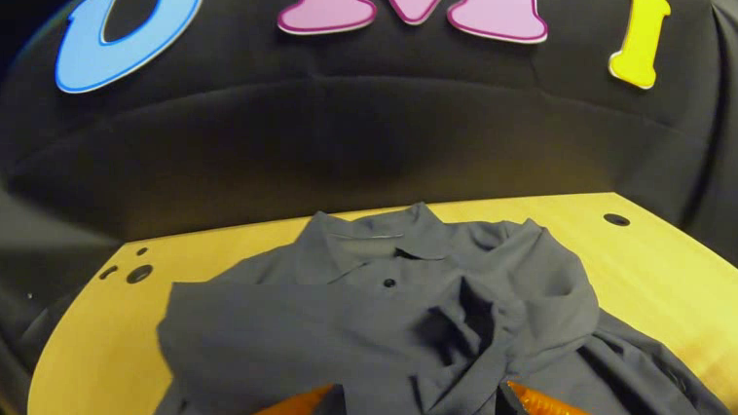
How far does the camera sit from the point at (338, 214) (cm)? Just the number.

50.1

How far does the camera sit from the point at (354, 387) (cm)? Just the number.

18.0

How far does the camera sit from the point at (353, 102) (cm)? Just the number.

40.2

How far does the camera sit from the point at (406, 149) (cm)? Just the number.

45.2

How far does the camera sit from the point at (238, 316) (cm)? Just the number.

25.0

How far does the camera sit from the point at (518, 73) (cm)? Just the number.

40.1

